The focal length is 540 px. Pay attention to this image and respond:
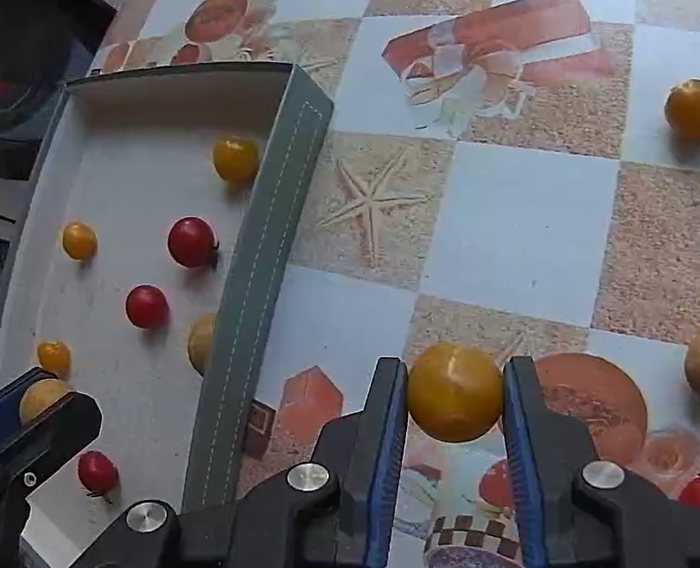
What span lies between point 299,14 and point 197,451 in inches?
8.82

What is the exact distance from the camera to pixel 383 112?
0.745ft

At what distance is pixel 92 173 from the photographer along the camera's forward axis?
1.067 feet

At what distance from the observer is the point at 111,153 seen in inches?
12.52

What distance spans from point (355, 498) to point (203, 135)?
9.51 inches

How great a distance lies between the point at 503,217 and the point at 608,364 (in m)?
0.07

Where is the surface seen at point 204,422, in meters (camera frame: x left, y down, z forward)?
(0.058, 0.054, 0.201)

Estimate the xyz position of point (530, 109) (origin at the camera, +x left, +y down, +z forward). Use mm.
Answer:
(-70, -69, 195)

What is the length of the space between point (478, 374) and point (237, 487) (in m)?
0.16

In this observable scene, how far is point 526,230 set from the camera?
0.19 meters

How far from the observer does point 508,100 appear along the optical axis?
0.20m

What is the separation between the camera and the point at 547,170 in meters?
0.19

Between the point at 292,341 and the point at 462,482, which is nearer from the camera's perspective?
the point at 462,482

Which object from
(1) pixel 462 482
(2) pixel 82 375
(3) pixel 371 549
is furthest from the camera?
(2) pixel 82 375

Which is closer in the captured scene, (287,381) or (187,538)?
(187,538)

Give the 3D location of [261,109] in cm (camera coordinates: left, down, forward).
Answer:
(4.6, -8.6, 25.8)

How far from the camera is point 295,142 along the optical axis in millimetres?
222

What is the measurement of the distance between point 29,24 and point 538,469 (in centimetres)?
71.4

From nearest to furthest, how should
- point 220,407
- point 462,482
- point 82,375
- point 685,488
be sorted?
1. point 685,488
2. point 462,482
3. point 220,407
4. point 82,375

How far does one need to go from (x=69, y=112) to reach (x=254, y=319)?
0.733ft

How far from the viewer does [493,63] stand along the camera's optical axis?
0.676 feet

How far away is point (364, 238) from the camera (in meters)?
0.22
